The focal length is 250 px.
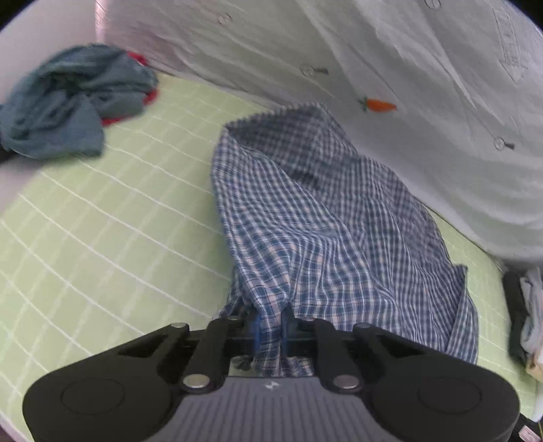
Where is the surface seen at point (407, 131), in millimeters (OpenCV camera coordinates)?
(247, -200, 383)

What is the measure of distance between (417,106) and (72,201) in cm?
51.9

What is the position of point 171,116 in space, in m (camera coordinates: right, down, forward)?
(-0.153, -0.200, 0.350)

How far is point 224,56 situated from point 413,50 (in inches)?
13.35

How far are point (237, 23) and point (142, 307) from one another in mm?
476

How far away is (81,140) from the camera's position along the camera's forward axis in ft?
0.817

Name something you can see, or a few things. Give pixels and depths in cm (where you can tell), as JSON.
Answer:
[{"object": "blue-and-white checked shirt", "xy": [322, 221]}, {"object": "wrinkled white sheet", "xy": [424, 101], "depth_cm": 32.6}]

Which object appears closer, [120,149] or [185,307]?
[185,307]

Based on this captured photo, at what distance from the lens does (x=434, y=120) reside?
1.121 ft

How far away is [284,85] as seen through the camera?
40.8cm

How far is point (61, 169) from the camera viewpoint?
23.6cm

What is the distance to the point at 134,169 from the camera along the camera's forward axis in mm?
275

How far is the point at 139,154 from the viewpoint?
0.952 ft

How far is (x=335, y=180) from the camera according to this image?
1.096 ft

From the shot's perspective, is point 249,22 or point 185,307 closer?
point 185,307

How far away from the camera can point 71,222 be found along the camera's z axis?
0.697ft

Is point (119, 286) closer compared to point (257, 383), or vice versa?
point (257, 383)

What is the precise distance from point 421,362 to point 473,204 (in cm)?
53.5
